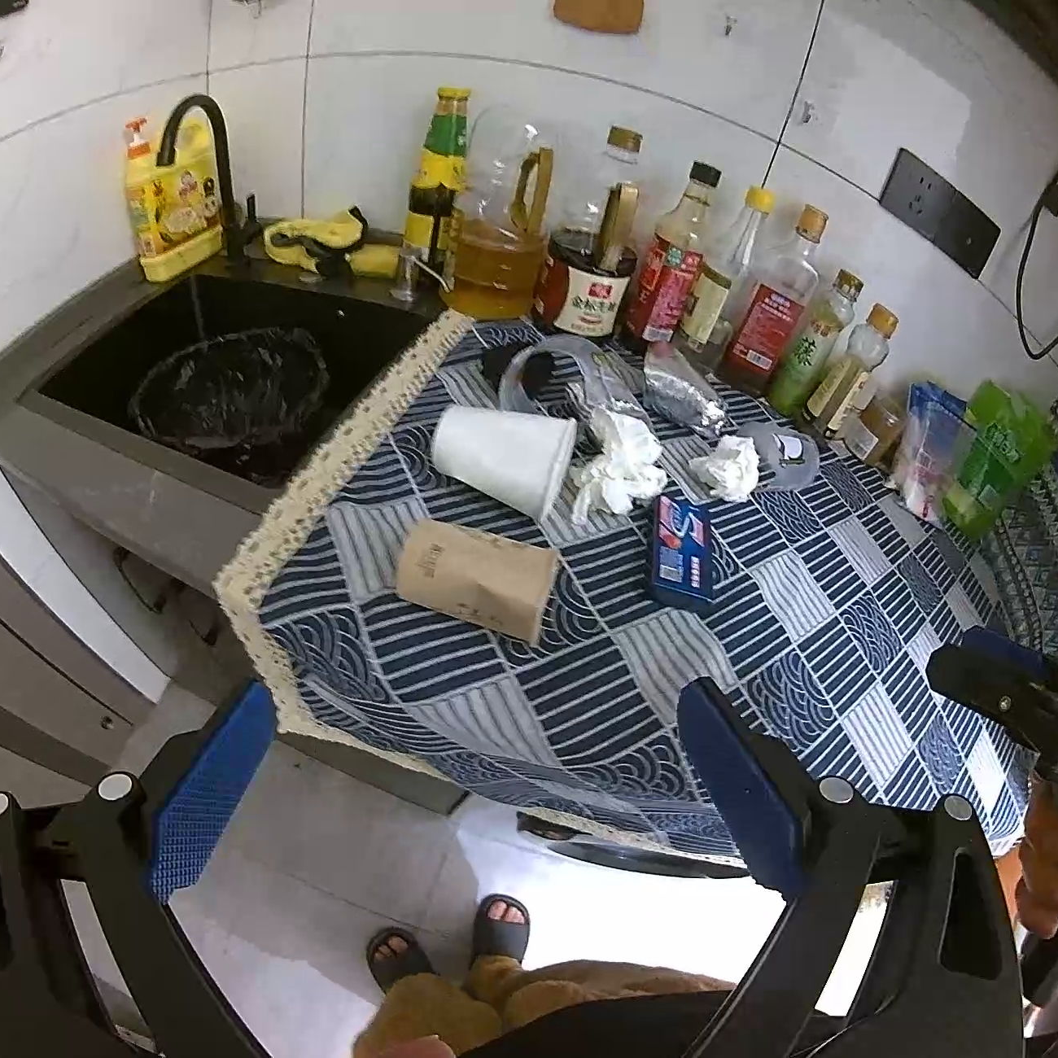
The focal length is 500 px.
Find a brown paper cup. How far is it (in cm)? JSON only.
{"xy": [474, 578], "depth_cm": 27.9}
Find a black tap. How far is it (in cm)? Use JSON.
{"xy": [225, 174], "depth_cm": 46.3}
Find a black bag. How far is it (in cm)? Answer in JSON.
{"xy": [229, 391], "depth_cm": 60.9}
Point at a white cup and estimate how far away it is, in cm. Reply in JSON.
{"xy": [503, 459], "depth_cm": 33.7}
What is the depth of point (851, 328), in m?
0.45
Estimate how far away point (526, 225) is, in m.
0.46
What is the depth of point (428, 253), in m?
0.54
